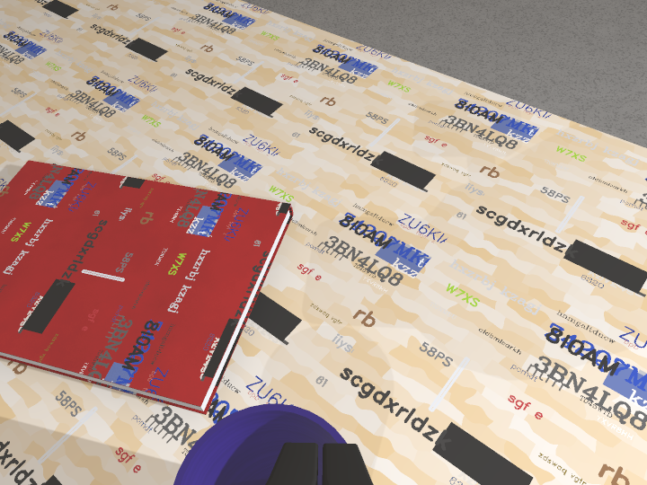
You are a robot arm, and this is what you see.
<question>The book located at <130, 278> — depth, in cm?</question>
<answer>41.0cm.</answer>
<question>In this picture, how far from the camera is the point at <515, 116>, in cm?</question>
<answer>50.0cm.</answer>
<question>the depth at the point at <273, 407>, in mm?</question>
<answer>242mm.</answer>
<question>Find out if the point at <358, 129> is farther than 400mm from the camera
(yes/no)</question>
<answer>Yes.</answer>
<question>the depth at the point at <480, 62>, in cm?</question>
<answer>196.3cm.</answer>
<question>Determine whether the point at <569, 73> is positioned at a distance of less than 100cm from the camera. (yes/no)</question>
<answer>No.</answer>
